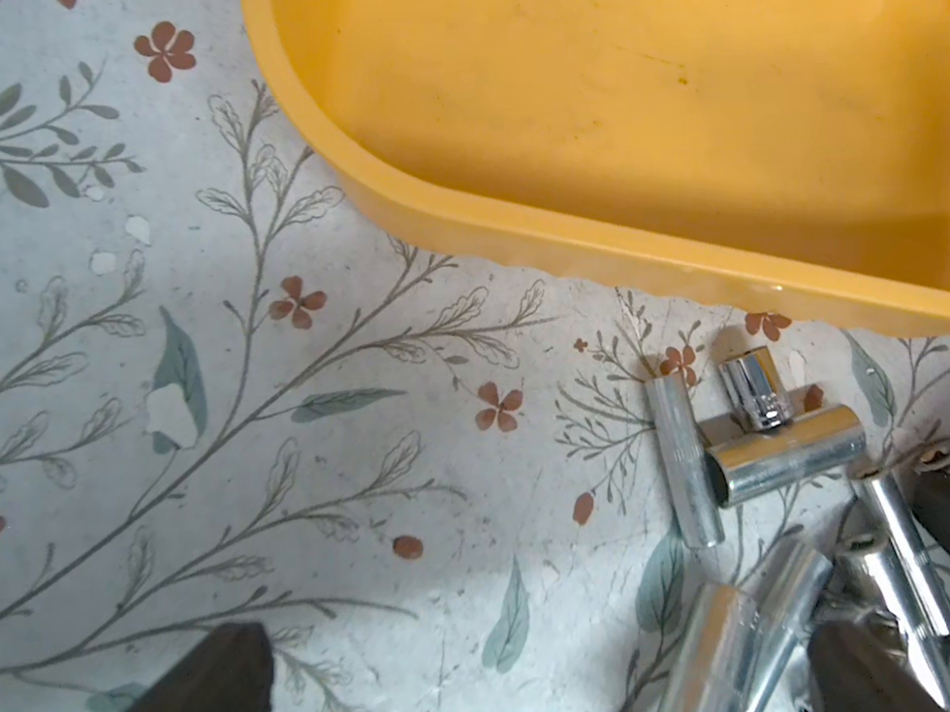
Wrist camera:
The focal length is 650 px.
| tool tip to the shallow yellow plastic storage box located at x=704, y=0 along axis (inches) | 7.1 |
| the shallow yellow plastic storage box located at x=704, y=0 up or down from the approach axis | up |
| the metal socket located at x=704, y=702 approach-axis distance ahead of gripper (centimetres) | 3.8 |
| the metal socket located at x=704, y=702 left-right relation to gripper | right |
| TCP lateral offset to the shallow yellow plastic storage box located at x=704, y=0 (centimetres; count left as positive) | -5.1 |
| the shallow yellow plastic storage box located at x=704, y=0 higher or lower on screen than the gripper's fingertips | higher |
